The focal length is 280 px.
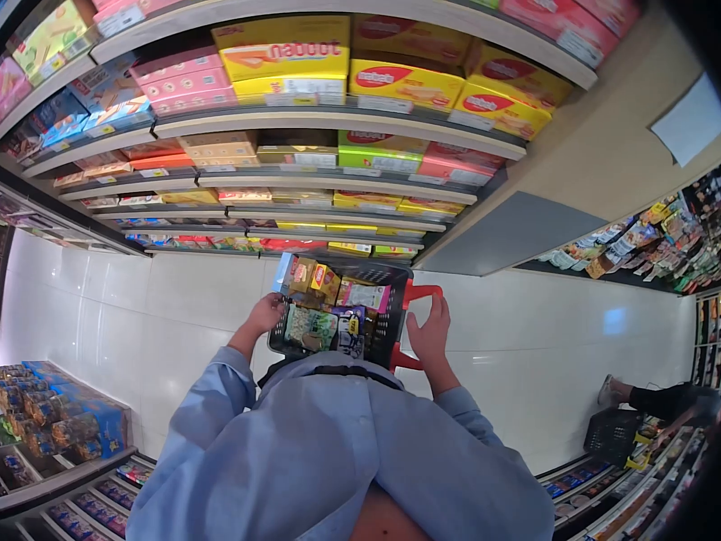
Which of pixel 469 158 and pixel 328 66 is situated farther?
pixel 469 158

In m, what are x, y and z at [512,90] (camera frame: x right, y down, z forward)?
(0.280, -0.313, 0.355)

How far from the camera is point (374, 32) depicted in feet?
1.049

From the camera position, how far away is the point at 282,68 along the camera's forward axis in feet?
1.121

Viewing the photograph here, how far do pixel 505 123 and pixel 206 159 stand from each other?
719mm

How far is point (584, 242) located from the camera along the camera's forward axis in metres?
0.983

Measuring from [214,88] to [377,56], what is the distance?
29.5cm

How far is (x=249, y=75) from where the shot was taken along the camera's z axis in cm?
34.7

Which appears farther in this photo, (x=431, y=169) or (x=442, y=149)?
(x=431, y=169)

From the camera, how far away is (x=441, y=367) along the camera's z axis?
19.68 inches

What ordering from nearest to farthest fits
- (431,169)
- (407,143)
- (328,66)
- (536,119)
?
(328,66)
(536,119)
(407,143)
(431,169)

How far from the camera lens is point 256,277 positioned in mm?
1366

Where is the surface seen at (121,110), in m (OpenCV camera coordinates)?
(-0.528, -0.369, 0.363)

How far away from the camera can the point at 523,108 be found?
0.390 m

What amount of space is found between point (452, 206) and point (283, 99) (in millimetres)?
613

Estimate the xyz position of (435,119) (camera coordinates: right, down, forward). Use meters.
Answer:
(0.148, -0.279, 0.447)

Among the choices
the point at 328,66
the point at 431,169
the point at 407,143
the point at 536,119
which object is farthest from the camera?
the point at 431,169

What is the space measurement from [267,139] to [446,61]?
0.463 metres

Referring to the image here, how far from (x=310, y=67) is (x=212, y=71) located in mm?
172

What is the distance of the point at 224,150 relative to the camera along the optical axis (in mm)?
576

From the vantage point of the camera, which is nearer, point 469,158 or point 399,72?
point 399,72

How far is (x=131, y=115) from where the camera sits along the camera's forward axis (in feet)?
1.210

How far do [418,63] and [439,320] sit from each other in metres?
0.511
